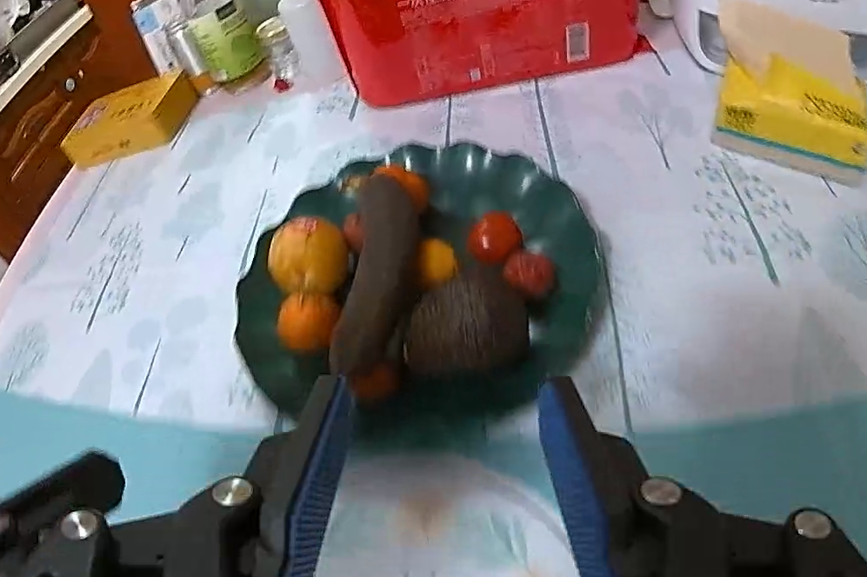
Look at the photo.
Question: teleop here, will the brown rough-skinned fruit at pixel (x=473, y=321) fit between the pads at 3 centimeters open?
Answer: No

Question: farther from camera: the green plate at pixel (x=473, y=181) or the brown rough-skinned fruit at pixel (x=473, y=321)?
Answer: green plate

